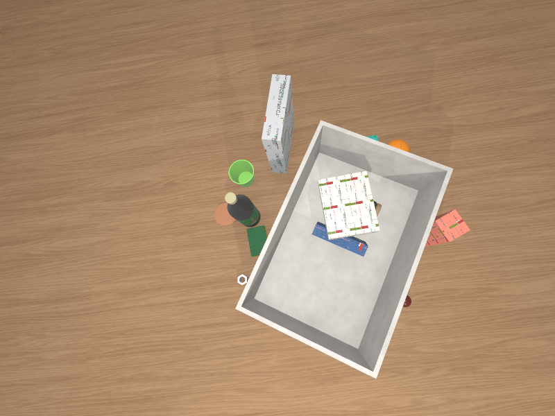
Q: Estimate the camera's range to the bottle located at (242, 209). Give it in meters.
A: 0.867 m
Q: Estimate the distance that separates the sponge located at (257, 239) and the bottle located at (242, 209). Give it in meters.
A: 0.199 m
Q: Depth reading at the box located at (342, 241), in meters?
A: 0.951 m
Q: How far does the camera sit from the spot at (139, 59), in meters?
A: 1.263 m
